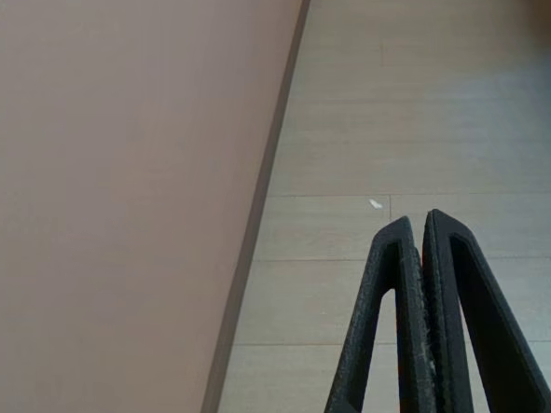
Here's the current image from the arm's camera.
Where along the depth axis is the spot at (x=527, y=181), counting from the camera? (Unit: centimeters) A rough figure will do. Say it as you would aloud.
one hundred twenty-three centimetres

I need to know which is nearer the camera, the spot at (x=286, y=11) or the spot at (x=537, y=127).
the spot at (x=537, y=127)

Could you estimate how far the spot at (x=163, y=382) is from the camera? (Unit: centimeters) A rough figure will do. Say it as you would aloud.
seventy-four centimetres

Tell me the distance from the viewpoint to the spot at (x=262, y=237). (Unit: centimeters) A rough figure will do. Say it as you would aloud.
one hundred twenty centimetres

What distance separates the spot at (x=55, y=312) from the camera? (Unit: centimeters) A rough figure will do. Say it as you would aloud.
fifty-two centimetres

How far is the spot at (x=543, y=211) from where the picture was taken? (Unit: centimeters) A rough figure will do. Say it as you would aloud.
one hundred fifteen centimetres

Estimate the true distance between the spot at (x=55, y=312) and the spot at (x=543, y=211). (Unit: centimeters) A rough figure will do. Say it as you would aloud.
ninety-five centimetres

